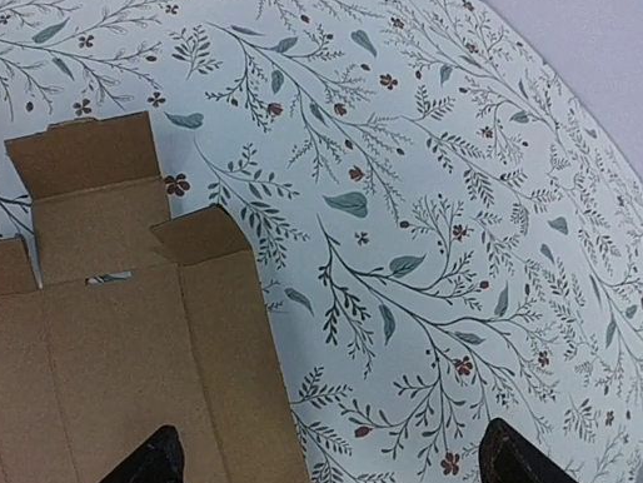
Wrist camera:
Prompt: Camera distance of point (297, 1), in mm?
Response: 344 mm

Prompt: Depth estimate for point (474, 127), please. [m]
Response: 0.370 m

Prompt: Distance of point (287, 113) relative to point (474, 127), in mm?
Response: 180 mm

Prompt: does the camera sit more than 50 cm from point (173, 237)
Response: No

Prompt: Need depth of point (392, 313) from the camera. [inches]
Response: 11.6 in

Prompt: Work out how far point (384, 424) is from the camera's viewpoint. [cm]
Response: 27.2 cm

